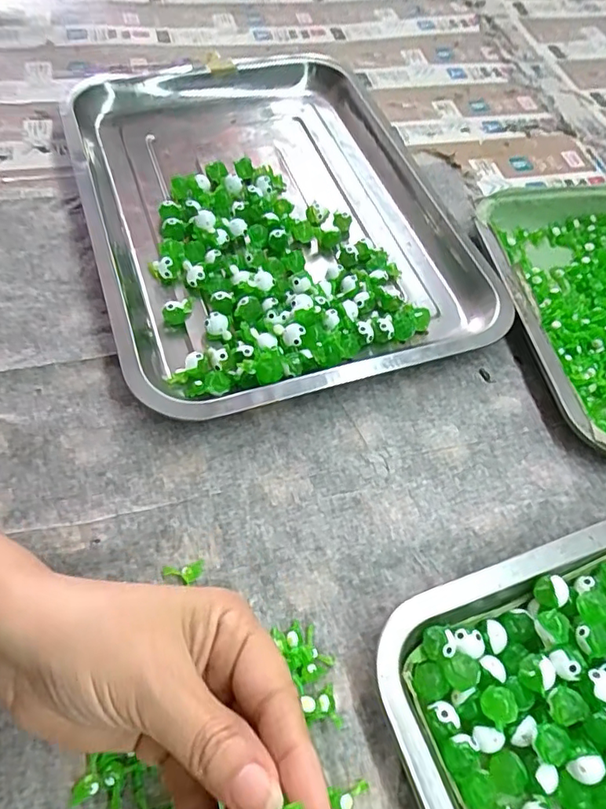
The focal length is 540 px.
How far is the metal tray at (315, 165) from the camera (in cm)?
41.8
